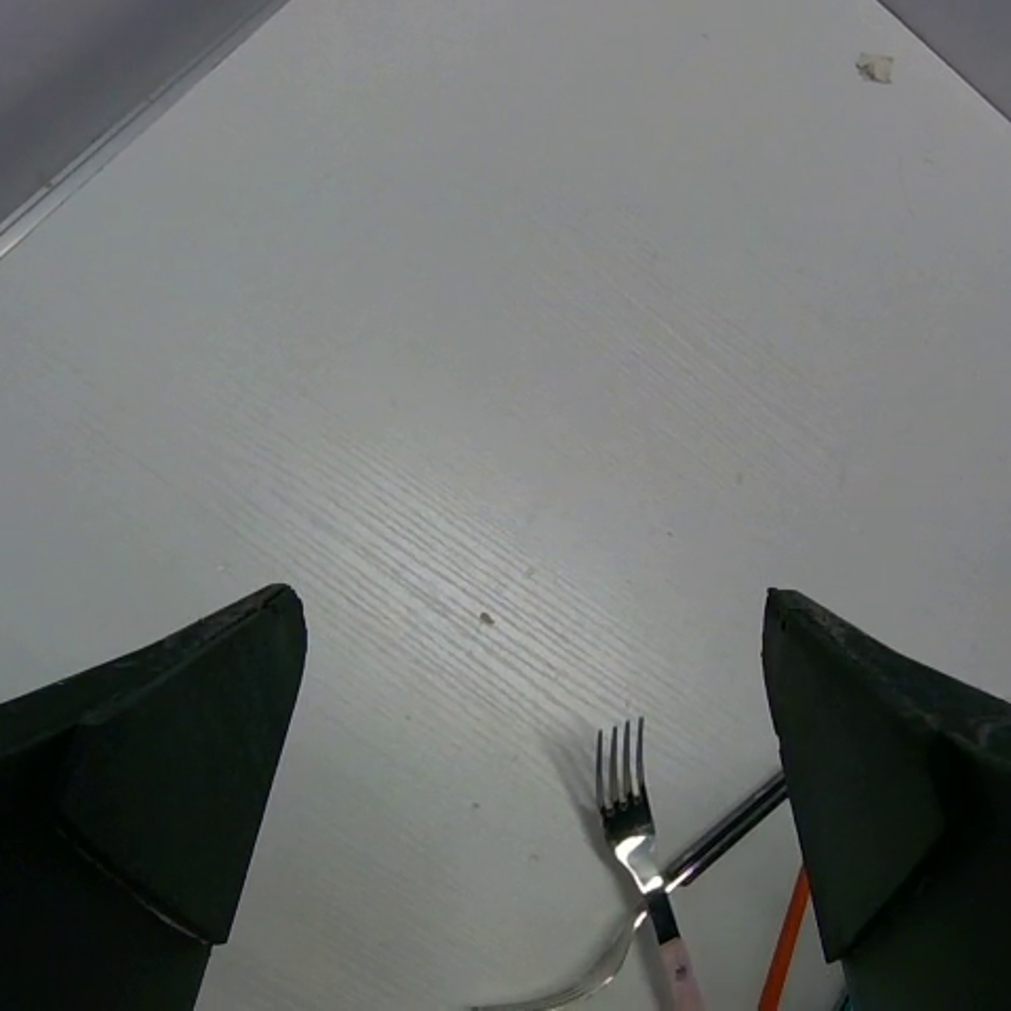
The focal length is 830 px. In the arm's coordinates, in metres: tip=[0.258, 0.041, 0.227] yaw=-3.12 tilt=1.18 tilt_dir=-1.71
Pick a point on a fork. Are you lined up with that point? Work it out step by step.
Fork: at (624, 805)
Spot straight below the gripper: (361, 682)
Offset right in the picture ≈ 0.117 m
Offset up in the picture ≈ -0.052 m
Picture right, in the arm's axes = (cos(yaw), sin(yaw)) = (cos(-3.12), sin(-3.12)) = (-1.000, -0.022)
Picture up, in the arm's axes = (-sin(yaw), cos(yaw)) = (0.022, -1.000)
Move = offset right · picture right + offset up · picture up = 0.117 · (-1.000, -0.022) + (-0.052) · (0.022, -1.000) = (-0.118, 0.049) m
Goal = tip + move = (0.258, 0.041) + (-0.118, 0.049) = (0.140, 0.090) m
Distance to move = √((-0.118)² + 0.049²) = 0.128 m
Lined up (within 0.02 m)? 0.128 ≥ 0.02, so no
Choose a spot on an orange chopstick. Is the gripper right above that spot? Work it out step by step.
Orange chopstick: at (778, 969)
Spot straight below the gripper: (361, 682)
Offset right in the picture ≈ 0.195 m
Offset up in the picture ≈ -0.125 m
Picture right, in the arm's axes = (cos(yaw), sin(yaw)) = (cos(-3.12), sin(-3.12)) = (-1.000, -0.022)
Picture up, in the arm's axes = (-sin(yaw), cos(yaw)) = (0.022, -1.000)
Move = offset right · picture right + offset up · picture up = 0.195 · (-1.000, -0.022) + (-0.125) · (0.022, -1.000) = (-0.198, 0.121) m
Goal = tip + move = (0.258, 0.041) + (-0.198, 0.121) = (0.060, 0.162) m
Distance to move = √((-0.198)² + 0.121²) = 0.232 m
Lined up (within 0.02 m)? 0.232 ≥ 0.02, so no
